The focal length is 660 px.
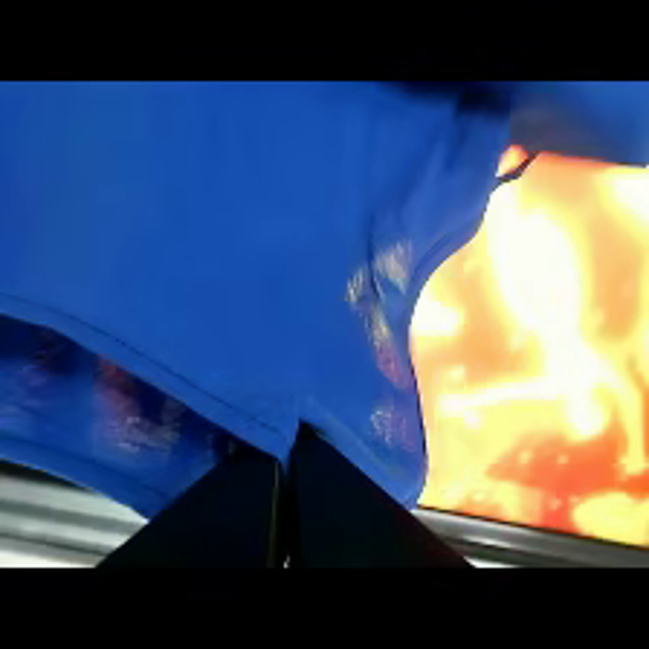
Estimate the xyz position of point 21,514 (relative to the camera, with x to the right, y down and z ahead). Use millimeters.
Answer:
(-160, 95, 409)

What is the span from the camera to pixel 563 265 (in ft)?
1.21

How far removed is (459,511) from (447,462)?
0.03 metres

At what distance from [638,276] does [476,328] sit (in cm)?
9.0

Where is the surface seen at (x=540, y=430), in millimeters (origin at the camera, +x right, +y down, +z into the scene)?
(150, 41, 386)

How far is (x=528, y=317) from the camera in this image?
37.6 centimetres

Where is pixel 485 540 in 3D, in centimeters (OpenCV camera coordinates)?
(12.2, 10.8, 39.8)

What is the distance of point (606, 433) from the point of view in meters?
0.38

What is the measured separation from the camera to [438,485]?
0.39 metres

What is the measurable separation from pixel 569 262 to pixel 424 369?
0.323 feet

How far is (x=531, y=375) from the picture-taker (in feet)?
1.25

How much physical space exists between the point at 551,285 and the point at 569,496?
0.410 feet

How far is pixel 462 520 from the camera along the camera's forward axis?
39.6cm

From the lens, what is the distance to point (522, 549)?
15.65 inches

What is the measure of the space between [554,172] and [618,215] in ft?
0.14

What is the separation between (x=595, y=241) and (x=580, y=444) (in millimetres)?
116

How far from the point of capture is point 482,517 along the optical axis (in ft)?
1.30

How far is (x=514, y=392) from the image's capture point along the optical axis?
1.258 feet
